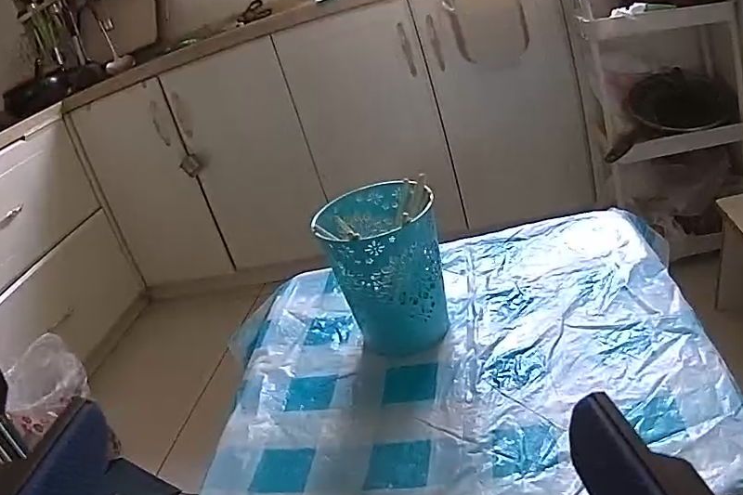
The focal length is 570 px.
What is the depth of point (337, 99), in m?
1.50
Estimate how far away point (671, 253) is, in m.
1.21
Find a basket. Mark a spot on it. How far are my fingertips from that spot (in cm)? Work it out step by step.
Where the fingertips would meet: pixel (345, 402), depth ≈ 12.9 cm
Basket: pixel (388, 273), depth ≈ 56.7 cm
Ahead = object depth - fingertip depth = 56.7 - 12.9 = 43.8 cm
Right of the fingertips ≈ 4.6 cm
Down from the fingertips ≈ -0.8 cm
Distance = sqrt(ahead^2 + right^2 + down^2) = sqrt(43.8^2 + 4.6^2 + (-0.8)^2) = 44.0 cm
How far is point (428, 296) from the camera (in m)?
0.60
